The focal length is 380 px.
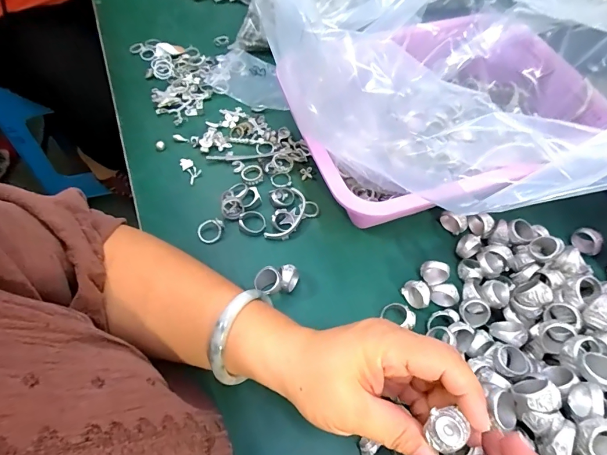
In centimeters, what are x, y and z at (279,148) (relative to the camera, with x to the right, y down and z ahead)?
(-2.8, -9.0, 43.3)

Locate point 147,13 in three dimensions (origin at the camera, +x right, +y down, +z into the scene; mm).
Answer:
(-230, -316, 554)

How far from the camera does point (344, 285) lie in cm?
35.8

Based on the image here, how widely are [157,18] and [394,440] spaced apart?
0.609 metres

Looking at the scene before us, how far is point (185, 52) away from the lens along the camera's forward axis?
503mm

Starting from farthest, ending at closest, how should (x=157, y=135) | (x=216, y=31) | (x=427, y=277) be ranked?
(x=216, y=31), (x=157, y=135), (x=427, y=277)

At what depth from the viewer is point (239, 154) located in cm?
42.8

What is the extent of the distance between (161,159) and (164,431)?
0.299 meters

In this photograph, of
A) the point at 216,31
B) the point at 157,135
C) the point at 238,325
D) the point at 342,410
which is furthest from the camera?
the point at 216,31

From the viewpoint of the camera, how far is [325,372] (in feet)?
0.714

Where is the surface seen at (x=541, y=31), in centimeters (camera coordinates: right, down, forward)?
(26.6, -21.9, 42.1)

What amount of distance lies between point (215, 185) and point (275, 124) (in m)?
0.112

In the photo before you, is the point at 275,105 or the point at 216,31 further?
the point at 216,31

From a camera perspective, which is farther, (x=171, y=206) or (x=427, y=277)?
(x=171, y=206)

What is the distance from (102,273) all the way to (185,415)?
11.0 cm

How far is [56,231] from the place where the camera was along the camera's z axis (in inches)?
9.49

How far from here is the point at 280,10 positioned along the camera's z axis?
0.906 ft

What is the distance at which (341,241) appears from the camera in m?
0.378

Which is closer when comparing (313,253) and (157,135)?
(313,253)

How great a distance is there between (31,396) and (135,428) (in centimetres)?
5.3

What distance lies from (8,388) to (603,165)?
1.212 ft

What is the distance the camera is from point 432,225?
387 millimetres

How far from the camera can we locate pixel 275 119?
1.490ft
